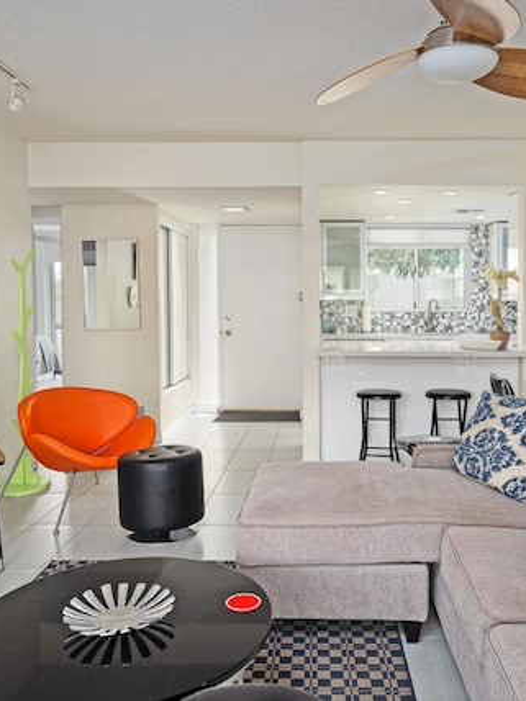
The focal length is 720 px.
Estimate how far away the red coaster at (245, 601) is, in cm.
210.5
